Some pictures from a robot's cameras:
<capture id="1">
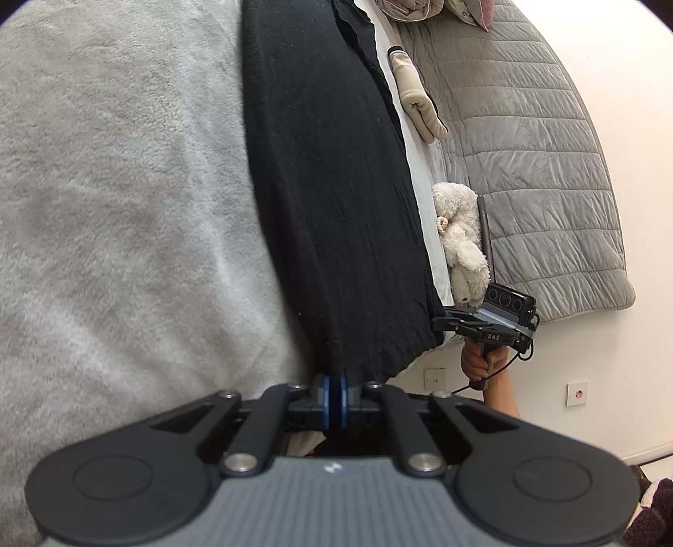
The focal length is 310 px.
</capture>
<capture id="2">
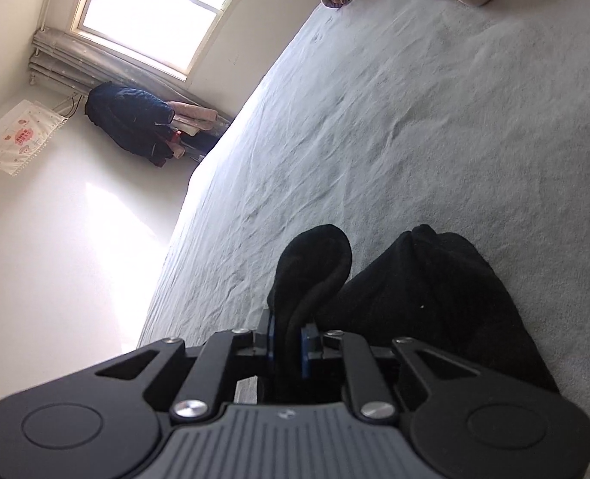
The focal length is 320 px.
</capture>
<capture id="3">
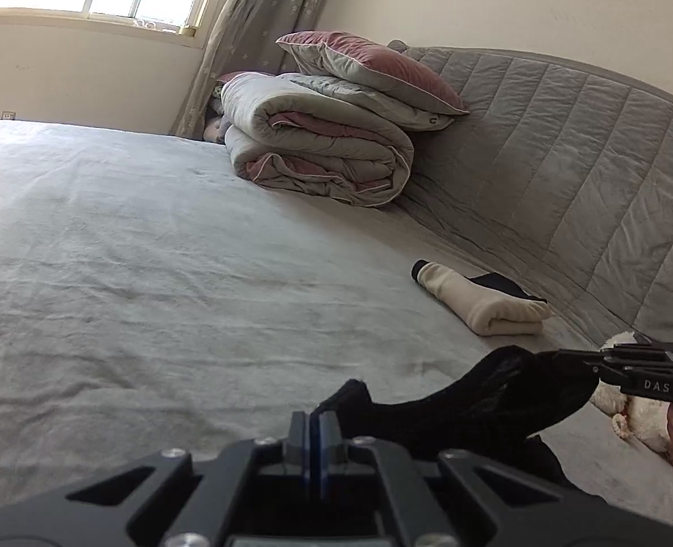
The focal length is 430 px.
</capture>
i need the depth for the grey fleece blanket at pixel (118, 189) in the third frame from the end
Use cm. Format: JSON {"value_cm": 6.8}
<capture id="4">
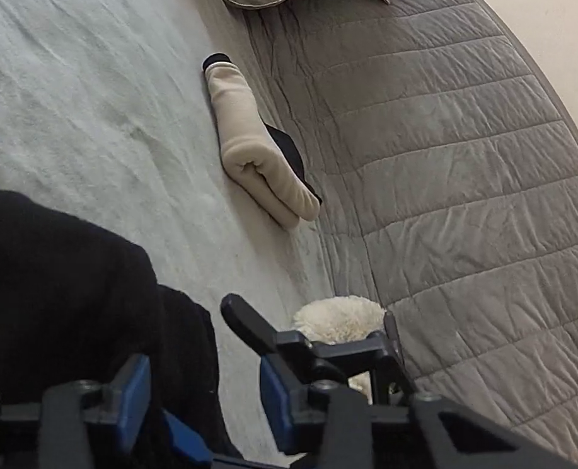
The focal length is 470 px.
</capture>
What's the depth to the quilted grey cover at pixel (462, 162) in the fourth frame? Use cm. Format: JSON {"value_cm": 91.0}
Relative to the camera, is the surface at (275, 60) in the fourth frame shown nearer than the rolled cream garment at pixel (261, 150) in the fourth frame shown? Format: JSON {"value": false}
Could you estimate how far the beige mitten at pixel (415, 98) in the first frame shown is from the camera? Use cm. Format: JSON {"value_cm": 53.9}
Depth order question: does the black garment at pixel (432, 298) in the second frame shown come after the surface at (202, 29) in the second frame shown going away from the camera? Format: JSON {"value": false}
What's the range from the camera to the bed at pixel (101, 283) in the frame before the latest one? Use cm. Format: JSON {"value_cm": 40.2}
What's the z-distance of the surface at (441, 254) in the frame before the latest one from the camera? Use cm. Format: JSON {"value_cm": 97.2}
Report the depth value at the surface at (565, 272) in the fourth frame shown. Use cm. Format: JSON {"value_cm": 79.5}
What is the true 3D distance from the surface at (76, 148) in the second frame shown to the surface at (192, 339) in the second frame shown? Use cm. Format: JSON {"value_cm": 245.6}
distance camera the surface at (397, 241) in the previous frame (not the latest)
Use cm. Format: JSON {"value_cm": 95.7}
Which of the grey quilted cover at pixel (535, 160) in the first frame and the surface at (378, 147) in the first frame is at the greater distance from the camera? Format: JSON {"value": "grey quilted cover at pixel (535, 160) in the first frame"}
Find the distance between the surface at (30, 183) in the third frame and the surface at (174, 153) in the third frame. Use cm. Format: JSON {"value_cm": 56.5}
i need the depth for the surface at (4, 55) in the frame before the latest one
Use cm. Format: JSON {"value_cm": 154.8}
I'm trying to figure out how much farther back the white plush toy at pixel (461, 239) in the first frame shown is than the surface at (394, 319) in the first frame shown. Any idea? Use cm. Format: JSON {"value_cm": 40.3}
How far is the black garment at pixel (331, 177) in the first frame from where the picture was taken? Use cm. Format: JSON {"value_cm": 19.2}
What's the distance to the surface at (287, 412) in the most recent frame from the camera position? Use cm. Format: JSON {"value_cm": 10.1}
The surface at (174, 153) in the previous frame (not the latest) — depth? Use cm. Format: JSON {"value_cm": 112.6}
